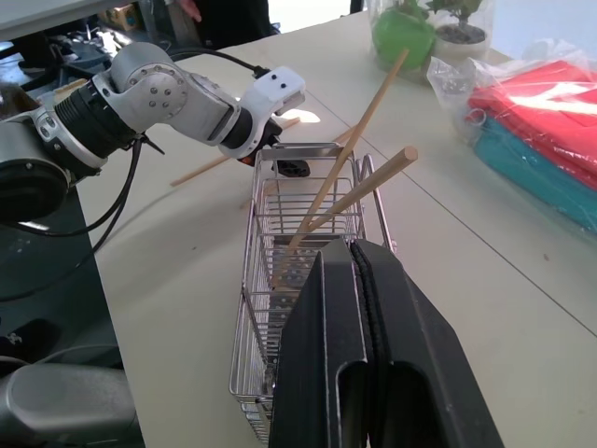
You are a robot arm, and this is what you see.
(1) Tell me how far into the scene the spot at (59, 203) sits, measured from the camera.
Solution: 12.1 inches
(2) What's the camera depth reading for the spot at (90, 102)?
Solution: 11.4 inches
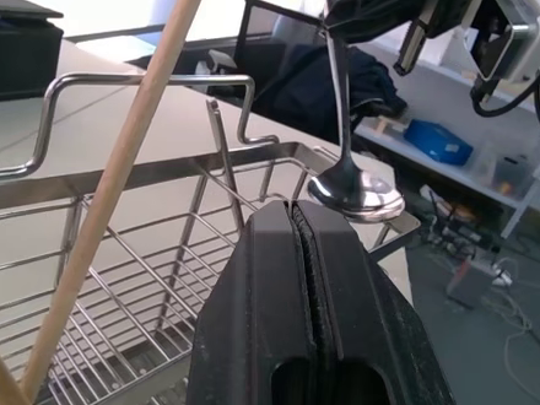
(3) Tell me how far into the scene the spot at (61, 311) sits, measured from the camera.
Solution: 6.1 inches
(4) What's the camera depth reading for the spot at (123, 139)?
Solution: 6.2 inches
